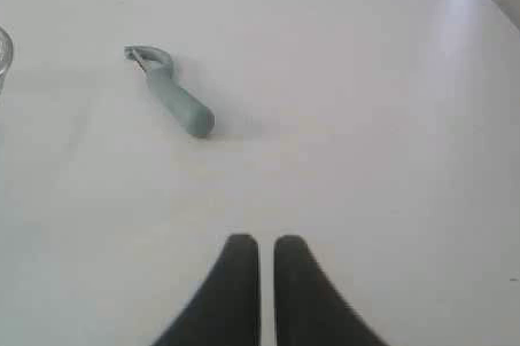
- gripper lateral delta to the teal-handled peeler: Left: 0.052 m.
